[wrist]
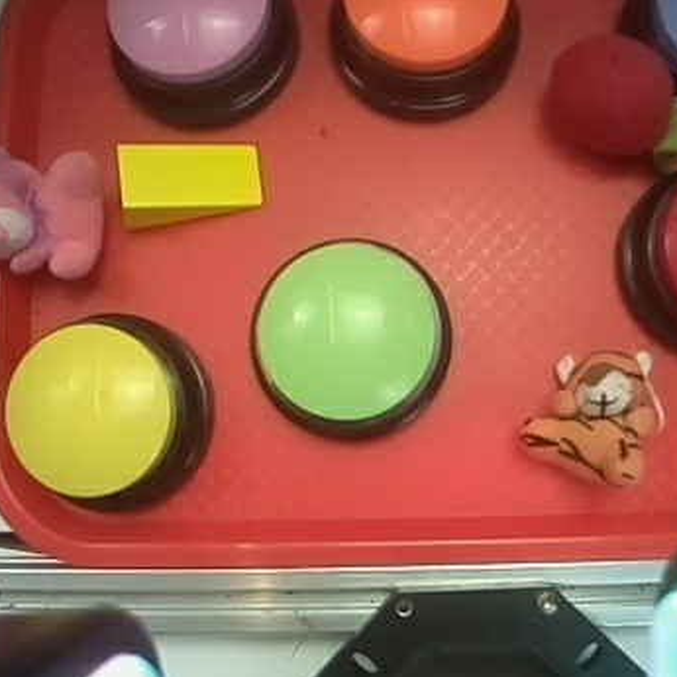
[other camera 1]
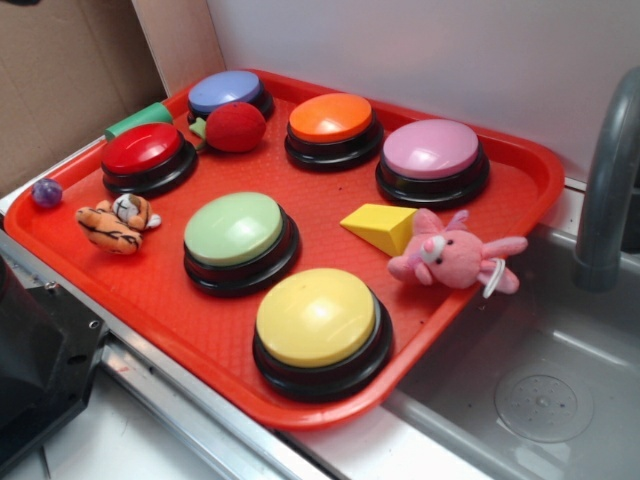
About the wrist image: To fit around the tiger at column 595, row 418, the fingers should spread 4.2 cm.
